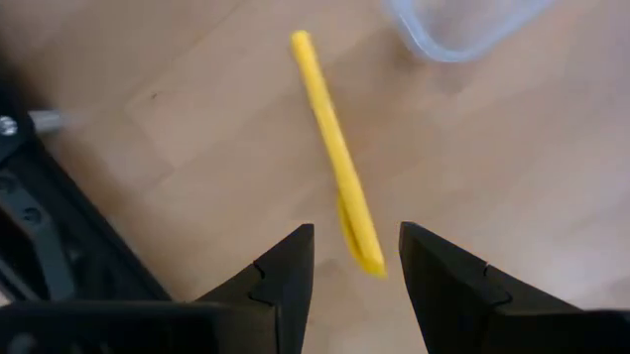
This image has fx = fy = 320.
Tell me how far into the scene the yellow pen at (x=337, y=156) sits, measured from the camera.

17.1 centimetres.

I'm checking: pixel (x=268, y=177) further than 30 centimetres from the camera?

No.

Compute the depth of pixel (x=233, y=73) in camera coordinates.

16.8 centimetres.

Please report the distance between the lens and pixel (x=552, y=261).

18.4 centimetres.

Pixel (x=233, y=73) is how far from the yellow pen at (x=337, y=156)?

6.9 centimetres.

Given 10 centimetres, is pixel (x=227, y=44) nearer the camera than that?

No.

